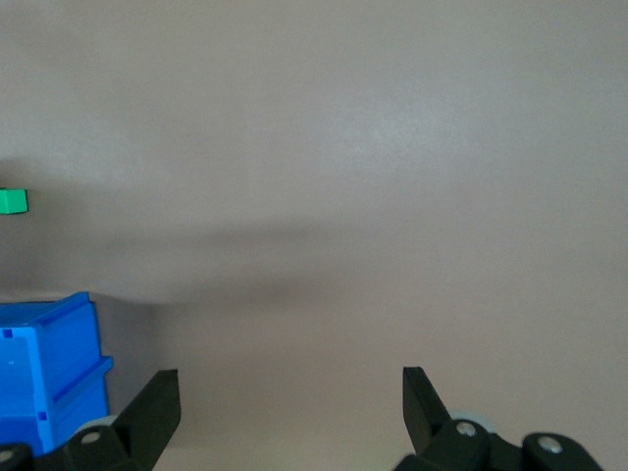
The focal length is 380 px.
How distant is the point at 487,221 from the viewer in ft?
1.878

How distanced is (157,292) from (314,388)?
0.304 metres

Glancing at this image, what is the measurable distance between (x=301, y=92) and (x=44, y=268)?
20.06 inches

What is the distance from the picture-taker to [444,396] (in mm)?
623

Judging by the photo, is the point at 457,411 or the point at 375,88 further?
the point at 457,411

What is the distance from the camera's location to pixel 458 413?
61.9 cm

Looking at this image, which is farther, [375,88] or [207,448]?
[207,448]

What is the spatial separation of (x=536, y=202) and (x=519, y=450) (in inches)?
21.59

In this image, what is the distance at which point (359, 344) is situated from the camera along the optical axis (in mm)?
617

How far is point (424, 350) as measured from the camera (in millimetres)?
613

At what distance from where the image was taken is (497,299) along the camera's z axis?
0.591 metres

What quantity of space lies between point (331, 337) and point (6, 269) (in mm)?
553

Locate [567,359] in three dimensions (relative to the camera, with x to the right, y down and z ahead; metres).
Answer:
(0.402, 0.196, 0.601)

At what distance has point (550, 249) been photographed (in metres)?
0.574

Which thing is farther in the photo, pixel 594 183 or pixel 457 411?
pixel 457 411

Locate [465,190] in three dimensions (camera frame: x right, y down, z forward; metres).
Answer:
(0.223, -0.069, 0.567)

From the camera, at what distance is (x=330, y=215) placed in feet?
1.919
